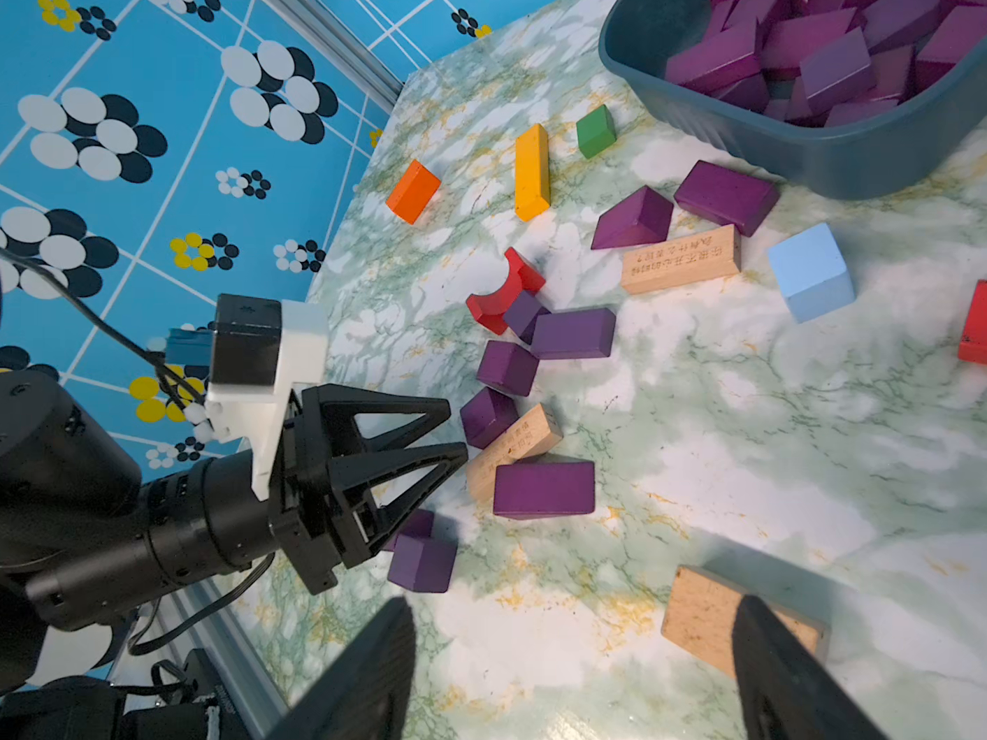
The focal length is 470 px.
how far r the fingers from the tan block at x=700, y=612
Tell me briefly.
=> 12.8 cm in a straight line.
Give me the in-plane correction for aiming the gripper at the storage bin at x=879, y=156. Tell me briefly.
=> Just 14.0 cm to the right and 6.9 cm up.
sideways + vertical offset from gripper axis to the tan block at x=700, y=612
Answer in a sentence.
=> To line the gripper up with the tan block at x=700, y=612 in its own frame, it should move 5.8 cm to the right and 9.1 cm down.
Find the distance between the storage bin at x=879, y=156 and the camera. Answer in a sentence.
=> The camera is 20.9 cm from the storage bin at x=879, y=156.
